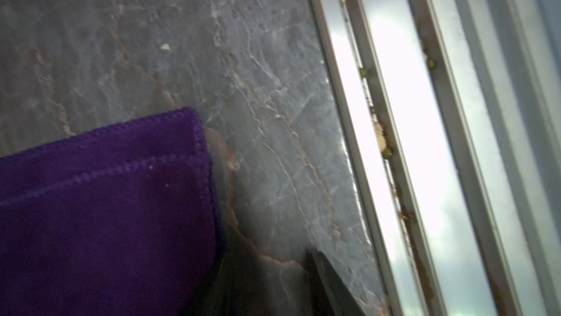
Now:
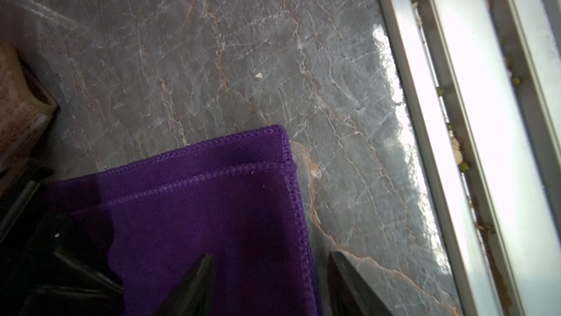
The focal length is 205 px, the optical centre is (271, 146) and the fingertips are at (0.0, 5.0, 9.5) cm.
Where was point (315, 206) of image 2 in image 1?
[232, 205]
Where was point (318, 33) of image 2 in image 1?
[234, 0]
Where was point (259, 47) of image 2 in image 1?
[166, 12]
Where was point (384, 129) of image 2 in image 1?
[307, 112]
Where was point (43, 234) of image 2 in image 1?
out of view
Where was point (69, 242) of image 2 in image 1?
out of view
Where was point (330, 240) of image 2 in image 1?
[250, 244]
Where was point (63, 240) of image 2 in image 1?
out of view
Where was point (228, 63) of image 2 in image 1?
[126, 30]
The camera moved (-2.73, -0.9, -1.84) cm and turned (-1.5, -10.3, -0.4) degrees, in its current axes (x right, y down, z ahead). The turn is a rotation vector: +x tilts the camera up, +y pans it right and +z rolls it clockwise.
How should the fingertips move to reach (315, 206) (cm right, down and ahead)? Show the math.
Same point in image 1: (232, 205)
Lens distortion: small
Corrected for the turn = (232, 205) rotated by (1.5, 10.3, 0.4) degrees = (269, 198)
Parallax in x = 269 - 315 = -46 px
Pixels from centre = 269 - 271 = -2 px
Depth = (focal length · move right - pixels from centre · move ahead) / parallax = (205 · (-2.73) - (-2) · (-1.84)) / (-46) = (-559.65 - 3.68) / (-46) = -563.33 / (-46) = 12.2 cm
Right of the camera ≈ 2.6 cm
Down from the camera ≈ 3.4 cm
Offset = (right, down, depth) - fingertips = (2.6, 3.4, 12.2) - (0.0, 5.0, 9.5) = (2.6, -1.6, 2.7) cm
Would closing now pinch that exact spot? no
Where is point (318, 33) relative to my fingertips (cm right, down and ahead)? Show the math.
Same point in image 1: (234, 0)
Lens distortion: small
Corrected for the turn = (234, 0) rotated by (1.5, 10.3, 0.4) degrees = (272, -6)
Parallax in x = 272 - 318 = -46 px
Pixels from centre = 272 - 271 = 1 px
Depth = (focal length · move right - pixels from centre · move ahead) / parallax = (205 · (-2.73) - 1 · (-1.84)) / (-46) = (-559.65 - (-1.84)) / (-46) = -557.81 / (-46) = 12.1 cm
Right of the camera ≈ 2.8 cm
Down from the camera ≈ -6.2 cm
Offset = (right, down, depth) - fingertips = (2.8, -6.2, 12.1) - (0.0, 5.0, 9.5) = (2.8, -11.2, 2.6) cm
Would closing now pinch that exact spot? no
